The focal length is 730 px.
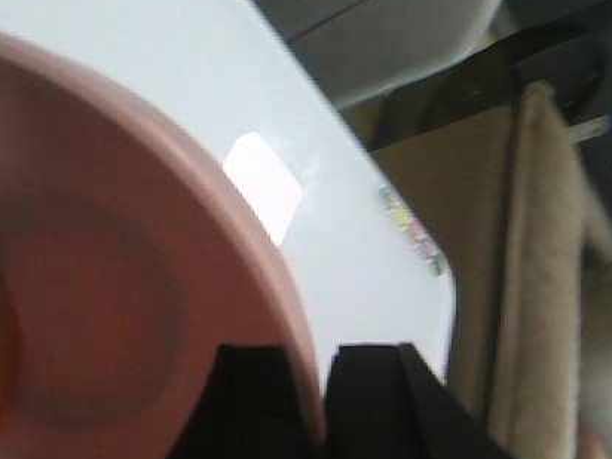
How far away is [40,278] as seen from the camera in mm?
164

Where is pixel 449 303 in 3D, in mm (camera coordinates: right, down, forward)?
(161, 83, 828)

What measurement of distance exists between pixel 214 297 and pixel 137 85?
0.400 meters

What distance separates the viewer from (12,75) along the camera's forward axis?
13.3cm

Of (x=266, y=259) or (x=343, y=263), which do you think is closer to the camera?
(x=266, y=259)

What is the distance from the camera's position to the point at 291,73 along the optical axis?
0.681 metres

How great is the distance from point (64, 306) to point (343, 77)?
98.1 centimetres

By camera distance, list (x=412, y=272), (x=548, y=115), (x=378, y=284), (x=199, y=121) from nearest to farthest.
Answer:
(x=199, y=121)
(x=378, y=284)
(x=412, y=272)
(x=548, y=115)

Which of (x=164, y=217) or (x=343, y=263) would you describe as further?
(x=343, y=263)

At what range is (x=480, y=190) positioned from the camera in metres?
1.467

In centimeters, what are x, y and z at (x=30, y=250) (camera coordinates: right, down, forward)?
(-6.1, 0.5, 16.4)

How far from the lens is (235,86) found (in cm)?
61.0

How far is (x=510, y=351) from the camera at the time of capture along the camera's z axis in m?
1.113

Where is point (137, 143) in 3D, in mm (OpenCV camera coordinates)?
(-33, -17, 141)

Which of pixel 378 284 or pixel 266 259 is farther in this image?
pixel 378 284

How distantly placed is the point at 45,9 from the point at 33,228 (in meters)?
0.362

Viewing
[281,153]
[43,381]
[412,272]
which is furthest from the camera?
[412,272]

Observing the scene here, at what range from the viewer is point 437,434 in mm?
88

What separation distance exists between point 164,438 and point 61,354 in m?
0.031

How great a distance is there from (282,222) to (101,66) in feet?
0.660

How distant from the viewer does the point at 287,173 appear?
64.0 cm

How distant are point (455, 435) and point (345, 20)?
105.5 cm

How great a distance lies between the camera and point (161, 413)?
0.530 feet
